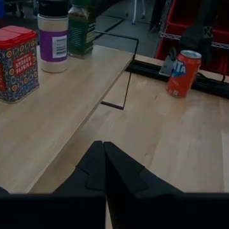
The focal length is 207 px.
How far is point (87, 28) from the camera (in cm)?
38.5
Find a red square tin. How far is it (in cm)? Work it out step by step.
Pixel: (9, 62)
Edge pixels: (4, 27), (21, 99)
Span in the image = √((21 - 4)² + (99 - 27)²) = 74 px
Physical span ≈ 9.2 cm
Depth = focal length · physical span / span in the image = 207 · 9.2 / 74 = 25.7 cm
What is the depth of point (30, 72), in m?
0.287
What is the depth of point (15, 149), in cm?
21.2
